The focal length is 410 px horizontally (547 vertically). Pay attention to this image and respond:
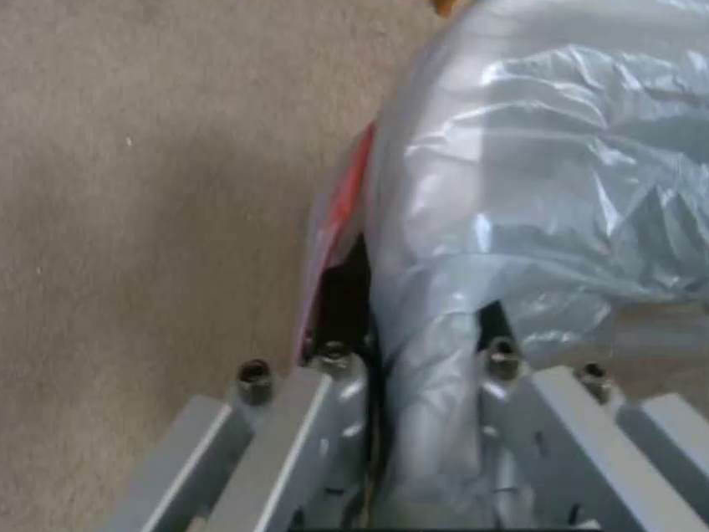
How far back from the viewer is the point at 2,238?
0.275 m

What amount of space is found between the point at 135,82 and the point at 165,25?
48mm

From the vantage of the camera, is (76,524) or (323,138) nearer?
(76,524)

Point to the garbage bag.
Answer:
[574, 161]

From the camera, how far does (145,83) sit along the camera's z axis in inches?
13.06

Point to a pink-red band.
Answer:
(342, 212)

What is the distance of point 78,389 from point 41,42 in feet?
0.679

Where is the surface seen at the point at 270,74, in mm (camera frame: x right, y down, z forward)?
(-75, -129, 364)

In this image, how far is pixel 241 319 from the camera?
1.001 ft

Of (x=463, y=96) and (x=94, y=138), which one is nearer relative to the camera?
(x=463, y=96)

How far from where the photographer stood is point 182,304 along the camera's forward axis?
0.296 m

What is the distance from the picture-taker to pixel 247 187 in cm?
33.2

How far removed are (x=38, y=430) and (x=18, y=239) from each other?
9.8 cm

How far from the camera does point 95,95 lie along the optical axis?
1.044 ft

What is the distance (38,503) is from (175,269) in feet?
0.432

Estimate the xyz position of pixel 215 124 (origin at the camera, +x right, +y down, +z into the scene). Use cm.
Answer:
(-11.6, -8.8, 33.8)

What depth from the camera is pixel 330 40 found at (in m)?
0.388

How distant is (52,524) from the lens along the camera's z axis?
24.9 centimetres

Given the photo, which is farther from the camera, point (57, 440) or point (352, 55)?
point (352, 55)
